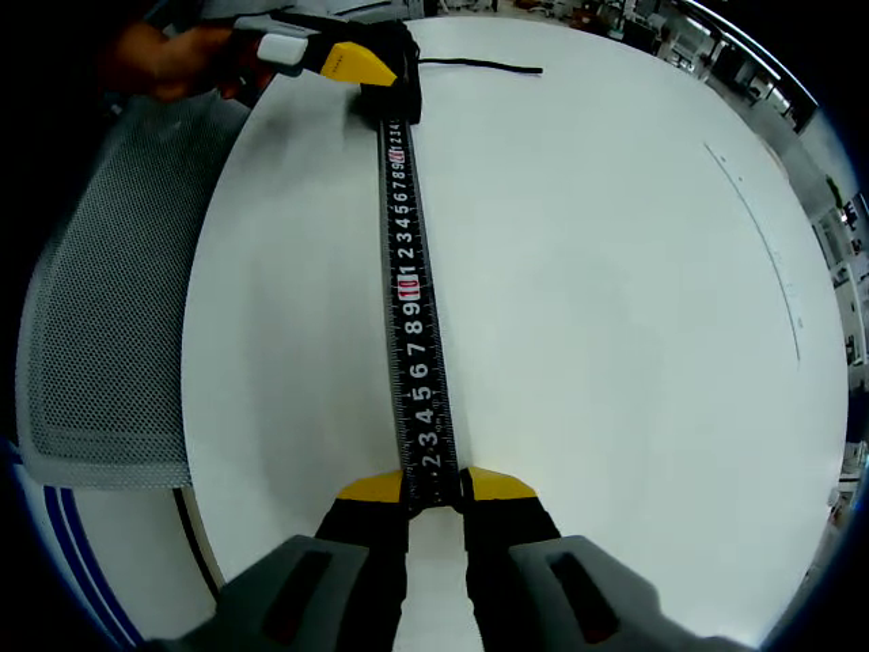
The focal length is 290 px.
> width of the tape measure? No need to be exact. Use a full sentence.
The tape measure is roughly 23 millimeters across.
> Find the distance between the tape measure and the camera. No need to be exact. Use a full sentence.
The z-distance from the camera to the tape measure is 121 millimeters.
